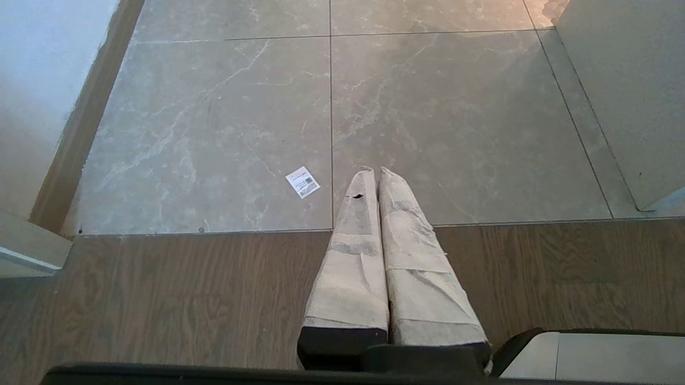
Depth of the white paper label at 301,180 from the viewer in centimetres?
80.4
